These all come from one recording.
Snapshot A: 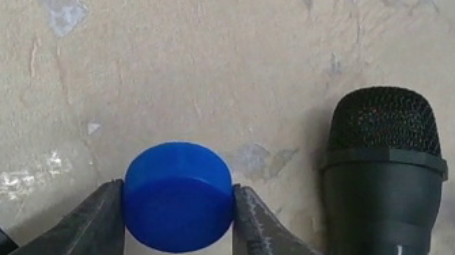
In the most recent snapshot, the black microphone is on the right.
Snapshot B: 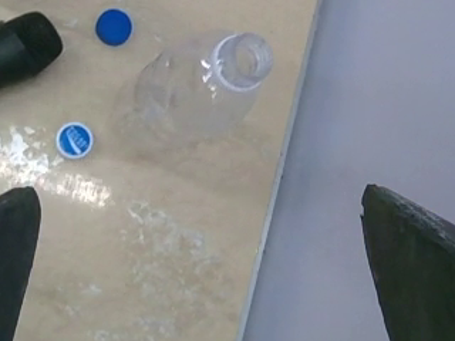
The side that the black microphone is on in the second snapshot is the left.
